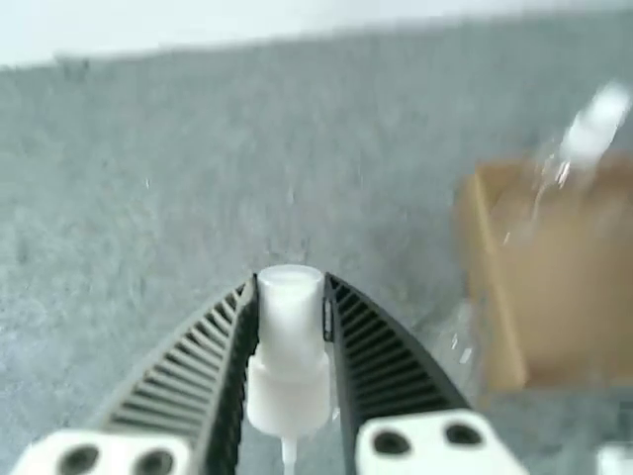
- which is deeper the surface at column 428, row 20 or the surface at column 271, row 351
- the surface at column 428, row 20
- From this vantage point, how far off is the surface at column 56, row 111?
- approx. 47.1 cm
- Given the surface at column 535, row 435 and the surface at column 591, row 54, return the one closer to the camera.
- the surface at column 535, row 435
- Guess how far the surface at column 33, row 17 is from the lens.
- approx. 46.5 cm
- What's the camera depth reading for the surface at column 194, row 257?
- approx. 39.8 cm
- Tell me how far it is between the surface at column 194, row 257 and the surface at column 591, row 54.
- approx. 46.1 cm
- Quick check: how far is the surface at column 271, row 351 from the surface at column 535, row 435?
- approx. 25.8 cm
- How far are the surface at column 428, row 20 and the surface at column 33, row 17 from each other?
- approx. 42.5 cm
